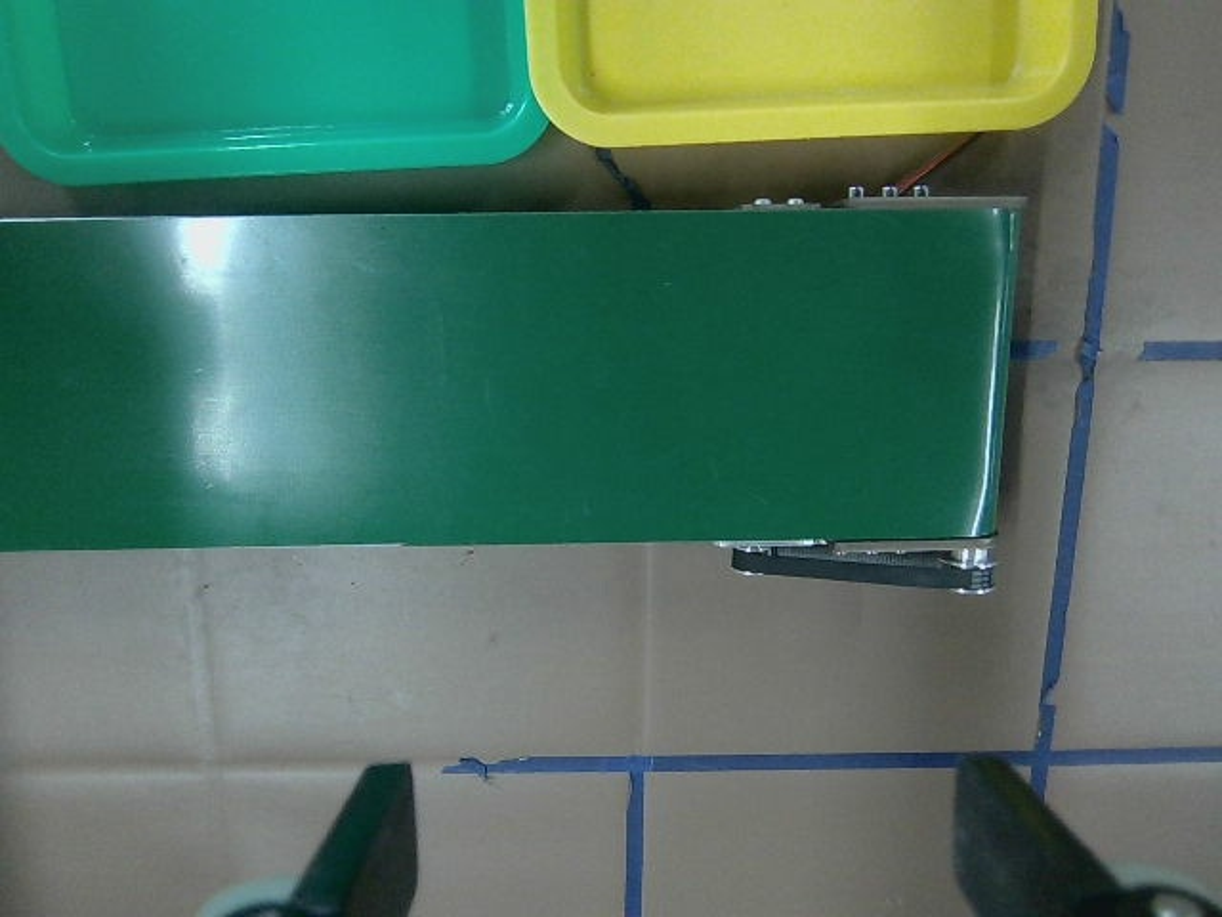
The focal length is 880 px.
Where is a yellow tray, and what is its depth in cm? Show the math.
Position in the image: (625, 71)
Edge pixels: (531, 73), (1087, 73)
Span in the image = 1087 - 531 = 556 px
Actual span ≈ 25.7 cm
Depth = focal length * actual span / span in the image = 880 * 25.7 / 556 = 40.7 cm
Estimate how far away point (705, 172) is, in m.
0.443
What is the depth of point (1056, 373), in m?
0.468
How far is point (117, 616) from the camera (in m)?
0.486
